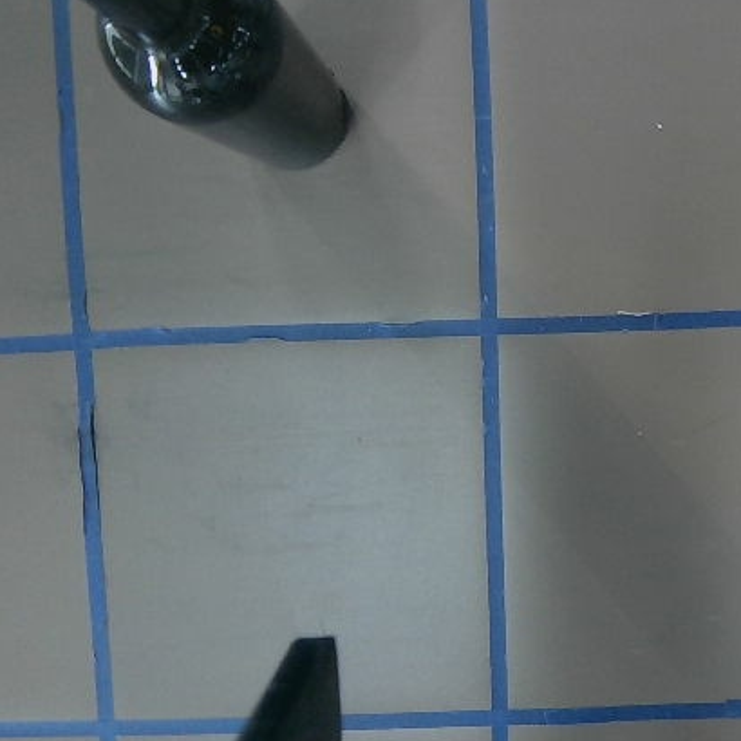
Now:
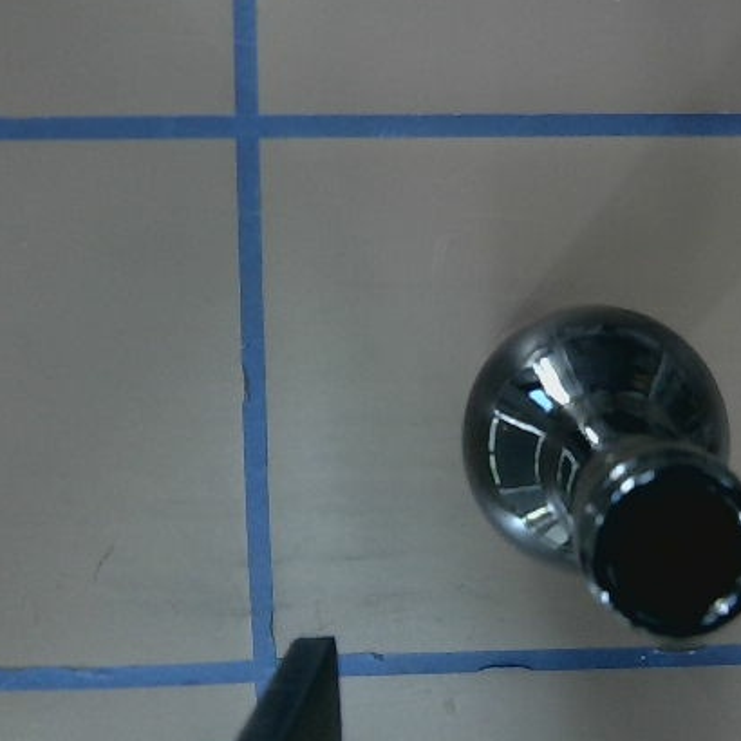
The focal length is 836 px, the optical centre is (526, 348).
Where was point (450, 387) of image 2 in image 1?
hidden
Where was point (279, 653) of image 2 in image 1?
[92, 327]
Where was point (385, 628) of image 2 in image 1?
[172, 307]
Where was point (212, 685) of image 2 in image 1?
[42, 353]
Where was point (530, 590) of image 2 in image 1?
[281, 277]
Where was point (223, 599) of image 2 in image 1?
[49, 285]
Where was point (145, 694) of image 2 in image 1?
out of view
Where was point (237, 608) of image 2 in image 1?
[60, 292]
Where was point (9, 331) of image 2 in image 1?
out of view
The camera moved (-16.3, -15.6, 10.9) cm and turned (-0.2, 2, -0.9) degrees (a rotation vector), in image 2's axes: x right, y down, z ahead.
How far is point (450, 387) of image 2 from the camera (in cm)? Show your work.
Same point in image 1: hidden, so can't triangulate
Estimated depth: about 37.1 cm
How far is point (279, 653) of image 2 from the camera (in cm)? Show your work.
Same point in image 1: (92, 327)
Lens distortion: small
Without the rotation = (92, 327) rotated by (0.2, -2, 0.9) degrees = (55, 316)
Parallax in y = 316 - 653 = -337 px
Pixels from centre = 316 - 348 = -32 px
Depth = (focal length * move down - pixels from centre * move ahead) / parallax = (836 * (-15.6) - (-32) * 10.9) / (-337) = (-13041.6 - (-348.8)) / (-337) = -12692.8 / (-337) = 37.7 cm
